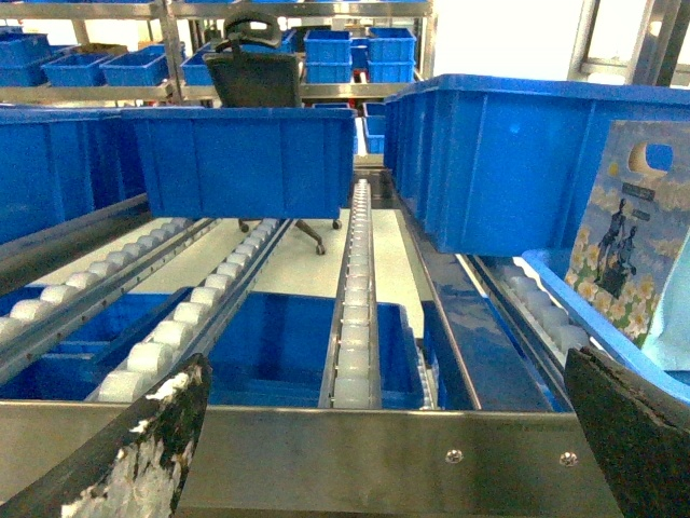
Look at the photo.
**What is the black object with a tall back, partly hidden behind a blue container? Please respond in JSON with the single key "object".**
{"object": "office chair"}

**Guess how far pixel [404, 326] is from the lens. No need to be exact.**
About 83 centimetres

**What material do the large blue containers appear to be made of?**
Blue plastic

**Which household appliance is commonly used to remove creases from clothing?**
An iron

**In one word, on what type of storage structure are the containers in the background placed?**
Shelves

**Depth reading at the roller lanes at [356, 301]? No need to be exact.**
About 40 centimetres

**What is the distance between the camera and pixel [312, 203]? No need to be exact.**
About 70 centimetres

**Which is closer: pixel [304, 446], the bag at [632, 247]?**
Pixel [304, 446]

